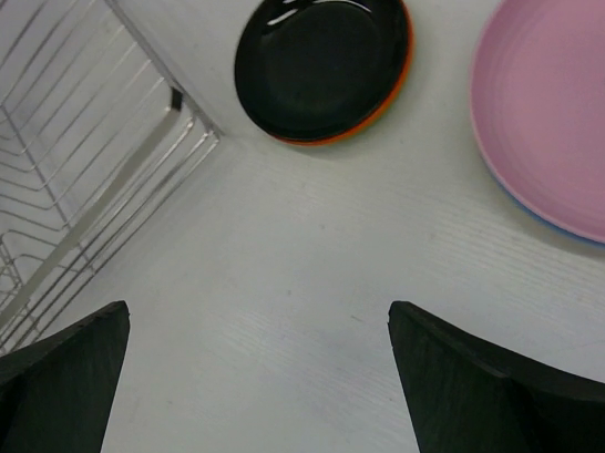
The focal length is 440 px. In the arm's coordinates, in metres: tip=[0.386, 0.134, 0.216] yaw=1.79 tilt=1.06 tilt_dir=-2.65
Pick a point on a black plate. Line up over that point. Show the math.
Black plate: pixel (321, 57)
Where the gripper would land: (381, 311)
Error right in the image ≈ -0.032 m
Error up in the image ≈ 0.213 m
Image right, in the arm's axes = (cos(yaw), sin(yaw)) = (cos(1.79), sin(1.79)) = (-0.217, 0.976)
Image up, in the arm's axes = (-sin(yaw), cos(yaw)) = (-0.976, -0.217)
Move = error right × image right + error up × image up = -0.032 × (-0.217, 0.976) + 0.213 × (-0.976, -0.217) = (-0.201, -0.077) m
Target = tip + move = (0.386, 0.134) + (-0.201, -0.077) = (0.185, 0.057) m
Length of the move = √((-0.201)² + (-0.077)²) = 0.215 m
Already lined up (within 0.02 m)? 0.215 ≥ 0.02, so no
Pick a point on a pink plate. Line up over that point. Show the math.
Pink plate: pixel (556, 109)
Where the gripper would land: (381, 311)
Error right in the image ≈ 0.127 m
Error up in the image ≈ 0.129 m
Image right, in the arm's axes = (cos(yaw), sin(yaw)) = (cos(1.79), sin(1.79)) = (-0.217, 0.976)
Image up, in the arm's axes = (-sin(yaw), cos(yaw)) = (-0.976, -0.217)
Move = error right × image right + error up × image up = 0.127 × (-0.217, 0.976) + 0.129 × (-0.976, -0.217) = (-0.153, 0.096) m
Target = tip + move = (0.386, 0.134) + (-0.153, 0.096) = (0.233, 0.230) m
Length of the move = √((-0.153)² + 0.096²) = 0.181 m
Already lined up (within 0.02 m)? 0.181 ≥ 0.02, so no
